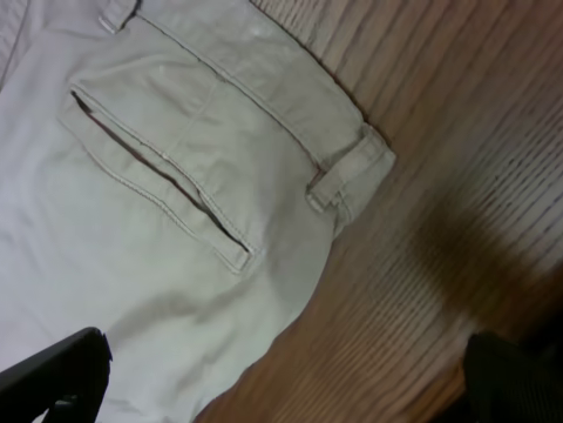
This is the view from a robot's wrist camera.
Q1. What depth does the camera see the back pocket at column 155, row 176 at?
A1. 234 millimetres

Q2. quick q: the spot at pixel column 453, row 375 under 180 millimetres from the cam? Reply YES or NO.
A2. NO

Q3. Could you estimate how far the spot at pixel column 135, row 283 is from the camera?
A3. 261 millimetres

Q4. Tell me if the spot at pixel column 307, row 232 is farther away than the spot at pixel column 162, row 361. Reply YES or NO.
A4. NO

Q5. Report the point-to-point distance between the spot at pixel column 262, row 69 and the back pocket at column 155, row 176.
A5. 91 millimetres

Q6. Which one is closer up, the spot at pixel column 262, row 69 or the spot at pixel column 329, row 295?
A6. the spot at pixel column 262, row 69

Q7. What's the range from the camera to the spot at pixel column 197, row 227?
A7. 237 millimetres

